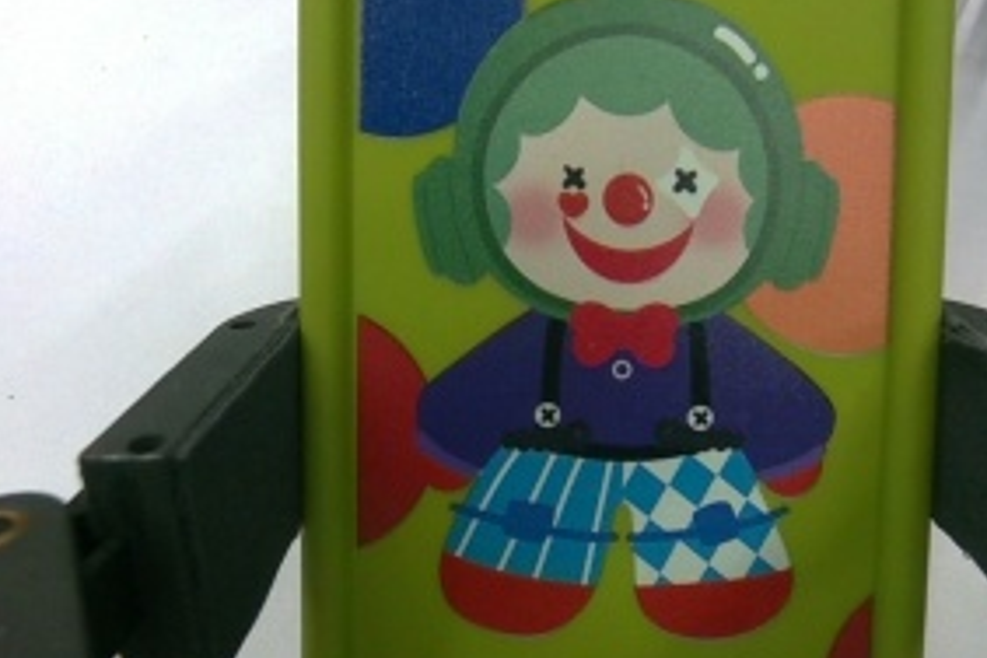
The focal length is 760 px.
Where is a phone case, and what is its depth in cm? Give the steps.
Position in the image: (624, 50)
Opposite edges: (302, 287), (939, 287)
Apparent span = 939 - 302 = 637 px
Actual span ≈ 6.9 cm
Depth = focal length * actual span / apparent span = 760 * 6.9 / 637 = 8.2 cm
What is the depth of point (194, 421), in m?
0.066
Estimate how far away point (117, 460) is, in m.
0.061
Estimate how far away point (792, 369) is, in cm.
8.3
